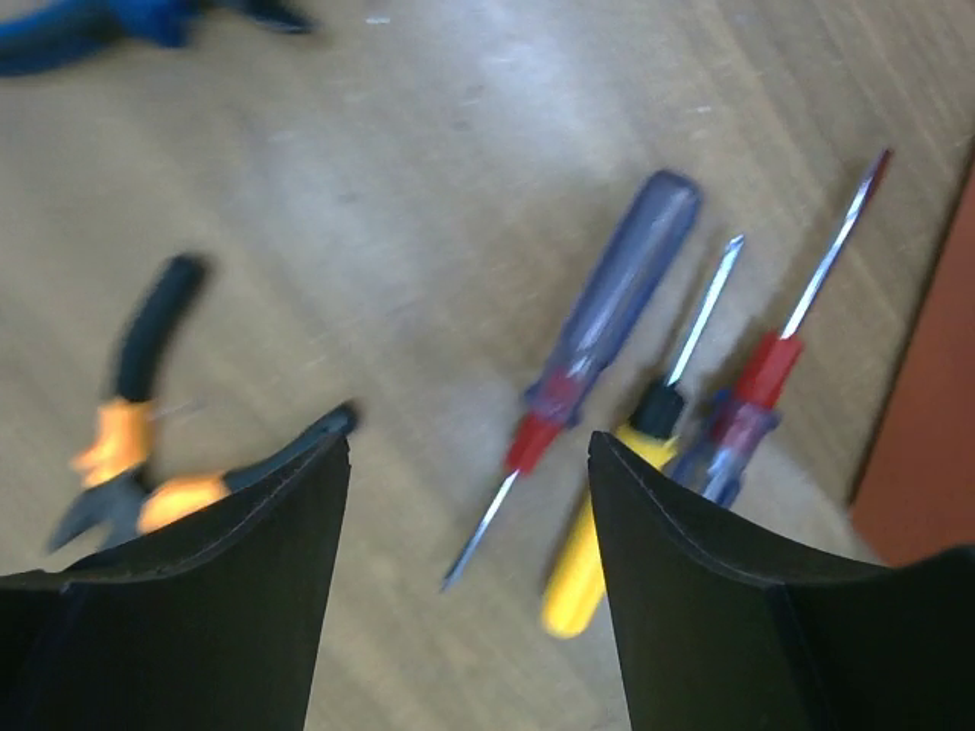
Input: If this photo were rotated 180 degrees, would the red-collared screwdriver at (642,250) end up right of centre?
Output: no
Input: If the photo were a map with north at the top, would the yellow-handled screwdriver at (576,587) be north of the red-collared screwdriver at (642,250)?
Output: no
